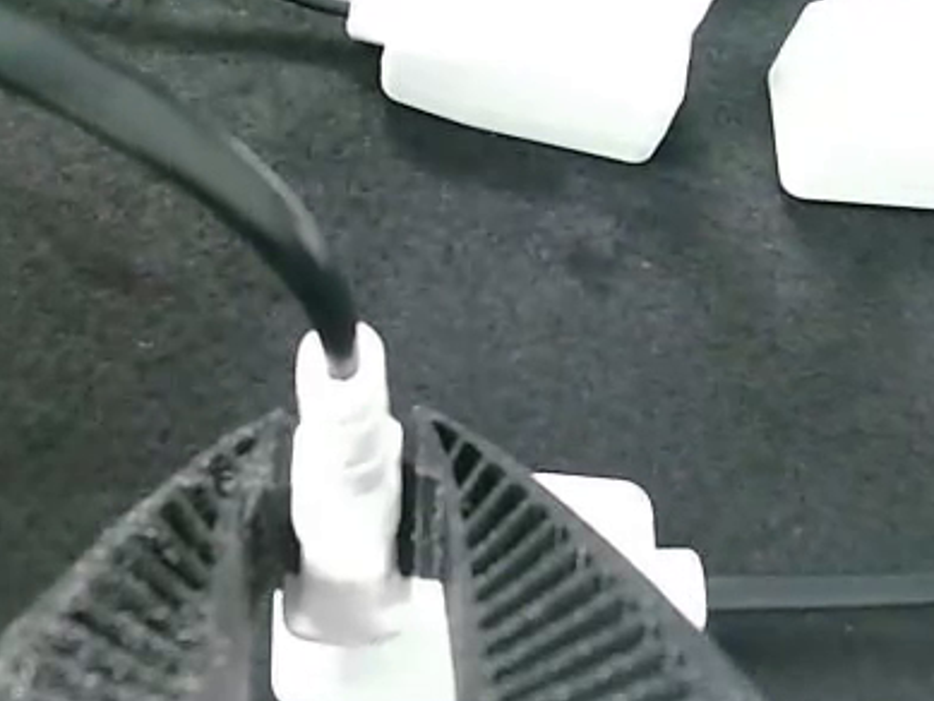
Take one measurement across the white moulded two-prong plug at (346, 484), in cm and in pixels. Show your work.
Physical size ≈ 1.2 cm
Endpoints: (294, 484), (402, 484)
Size in the image = 402 - 294 = 108 px
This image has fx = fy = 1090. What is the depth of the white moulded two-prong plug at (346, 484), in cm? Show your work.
Distance from the camera = focal length × physical size / size in the image = 1090 × 1.2 / 108 = 12.1 cm
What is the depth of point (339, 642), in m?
0.118
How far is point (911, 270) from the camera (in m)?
0.184
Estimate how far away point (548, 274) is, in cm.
17.8
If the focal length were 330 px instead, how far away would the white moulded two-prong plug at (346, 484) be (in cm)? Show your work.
Distance from the camera = focal length × physical size / size in the image = 330 × 1.2 / 108 = 3.7 cm
